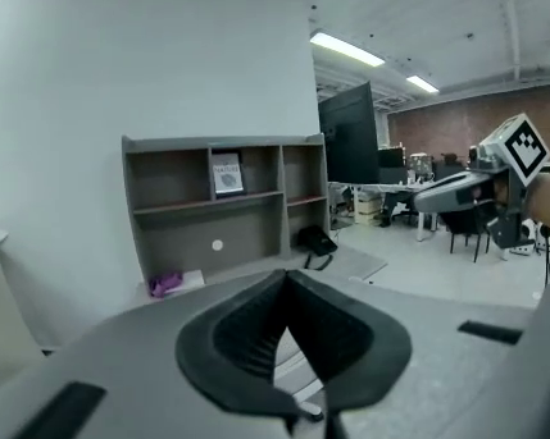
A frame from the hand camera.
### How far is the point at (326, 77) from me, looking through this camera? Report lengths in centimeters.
approx. 274.1 centimeters

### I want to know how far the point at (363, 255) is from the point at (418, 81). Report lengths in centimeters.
approx. 353.3 centimeters

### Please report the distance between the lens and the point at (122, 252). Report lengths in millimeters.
approx. 737 millimeters

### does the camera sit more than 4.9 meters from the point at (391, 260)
no

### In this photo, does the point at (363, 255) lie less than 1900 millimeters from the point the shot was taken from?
yes

